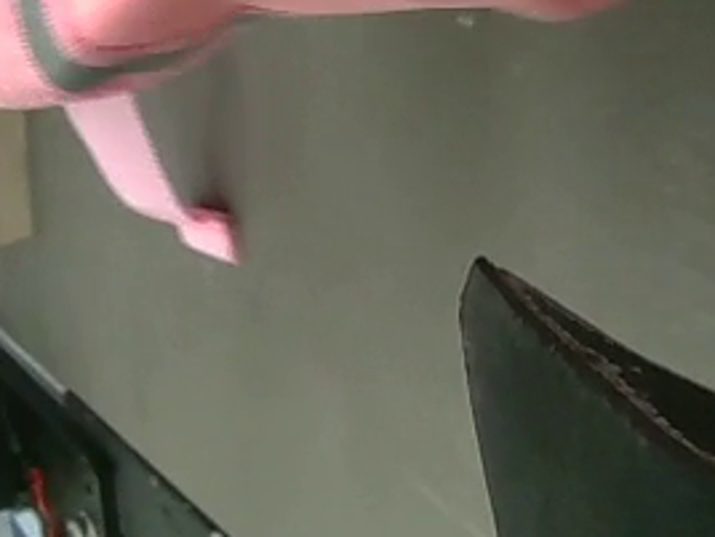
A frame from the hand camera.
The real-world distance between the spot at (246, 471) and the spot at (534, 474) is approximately nine inches.
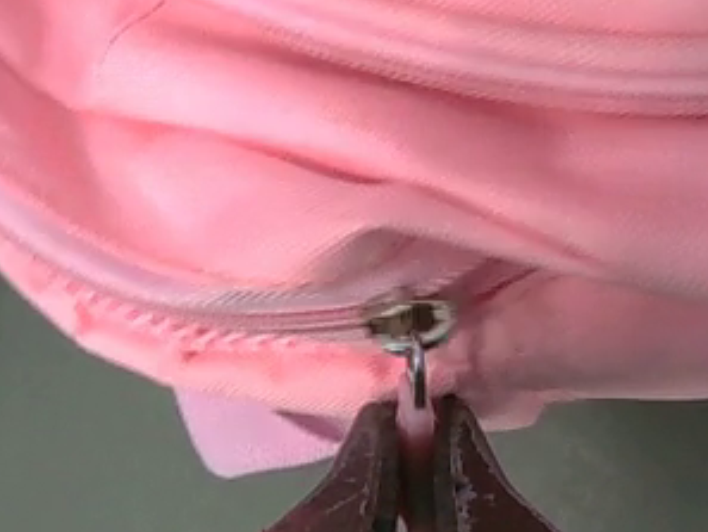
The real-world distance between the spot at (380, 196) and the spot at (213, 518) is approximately six inches.
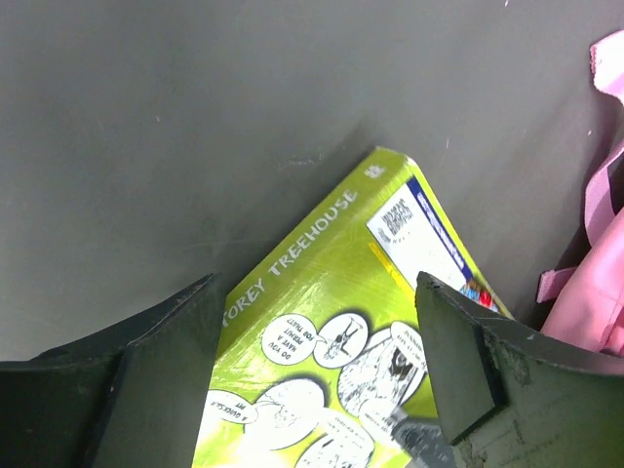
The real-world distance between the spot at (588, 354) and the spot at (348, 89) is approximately five inches.
